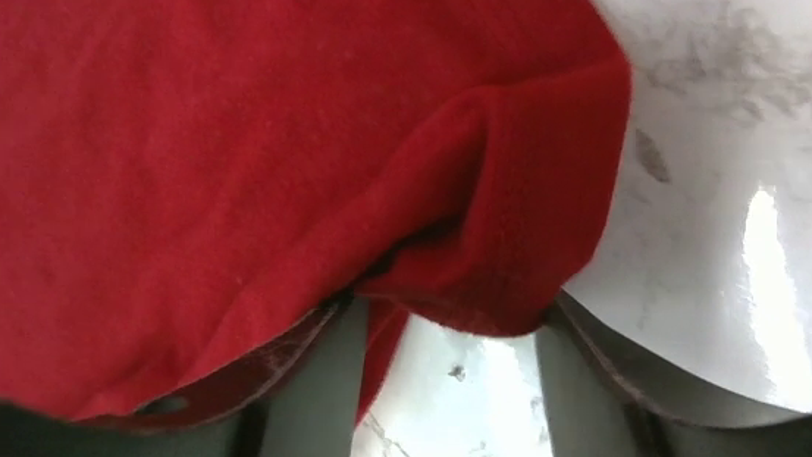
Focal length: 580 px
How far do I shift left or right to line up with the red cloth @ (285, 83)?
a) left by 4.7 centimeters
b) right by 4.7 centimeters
a
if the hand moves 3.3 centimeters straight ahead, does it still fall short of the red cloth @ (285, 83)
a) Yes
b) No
a
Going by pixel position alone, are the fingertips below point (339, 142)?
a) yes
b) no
a
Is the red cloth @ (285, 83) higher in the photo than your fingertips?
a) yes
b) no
a
